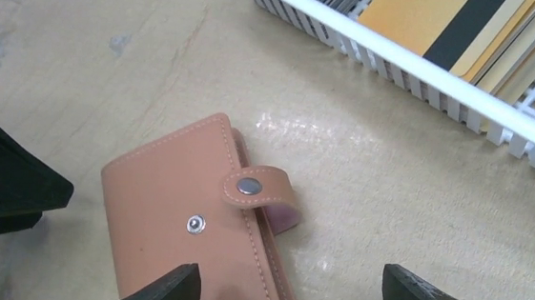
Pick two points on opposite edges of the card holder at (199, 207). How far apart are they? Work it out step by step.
True size ≈ 8.8 cm
Opposite edges: (114, 267), (297, 206)
Size in pixels = √((297 - 114)² + (267 - 206)²) = 193 px
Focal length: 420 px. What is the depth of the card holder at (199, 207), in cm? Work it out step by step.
Distance = focal length × true size / size in pixels = 420 × 8.8 / 193 = 19.2 cm
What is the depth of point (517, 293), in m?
0.16
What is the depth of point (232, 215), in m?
0.18
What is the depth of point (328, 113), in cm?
20.3
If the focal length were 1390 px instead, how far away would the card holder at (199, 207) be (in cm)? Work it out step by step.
Distance = focal length × true size / size in pixels = 1390 × 8.8 / 193 = 63.4 cm
